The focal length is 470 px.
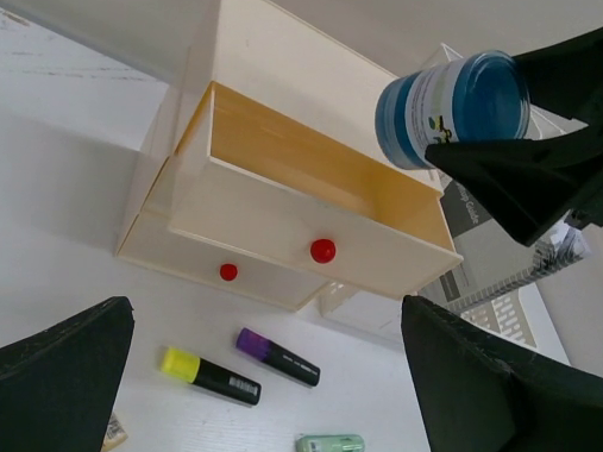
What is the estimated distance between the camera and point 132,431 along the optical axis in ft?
1.260

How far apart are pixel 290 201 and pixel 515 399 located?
24.3 centimetres

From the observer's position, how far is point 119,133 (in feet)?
1.892

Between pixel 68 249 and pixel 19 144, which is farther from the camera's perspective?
pixel 19 144

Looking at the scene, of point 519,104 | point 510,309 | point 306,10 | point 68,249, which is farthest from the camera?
point 510,309

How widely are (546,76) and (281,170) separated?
19.8cm

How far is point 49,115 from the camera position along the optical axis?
20.88 inches

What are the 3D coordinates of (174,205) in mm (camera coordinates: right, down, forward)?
(-88, -14, 320)

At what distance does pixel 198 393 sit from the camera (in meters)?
0.438

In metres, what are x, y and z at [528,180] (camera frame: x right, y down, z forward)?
(0.116, -0.023, 0.244)

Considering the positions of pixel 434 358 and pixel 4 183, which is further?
pixel 4 183

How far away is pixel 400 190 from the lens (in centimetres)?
42.9

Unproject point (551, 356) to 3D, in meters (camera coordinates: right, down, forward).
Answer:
(0.466, 0.244, 0.869)

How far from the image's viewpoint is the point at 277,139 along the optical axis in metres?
0.367

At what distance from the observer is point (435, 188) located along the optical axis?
1.379 ft

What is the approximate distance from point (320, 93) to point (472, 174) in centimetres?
17.9

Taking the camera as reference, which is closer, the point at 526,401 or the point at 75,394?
the point at 526,401

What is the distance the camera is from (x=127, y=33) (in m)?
0.657

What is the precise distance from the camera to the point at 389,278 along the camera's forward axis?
39.2 cm

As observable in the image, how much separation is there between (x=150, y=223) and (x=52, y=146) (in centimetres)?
17.5

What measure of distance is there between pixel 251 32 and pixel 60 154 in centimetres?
26.4

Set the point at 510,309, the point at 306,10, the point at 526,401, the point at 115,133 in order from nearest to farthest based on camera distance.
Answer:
the point at 526,401, the point at 115,133, the point at 306,10, the point at 510,309

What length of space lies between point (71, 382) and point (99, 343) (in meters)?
0.017
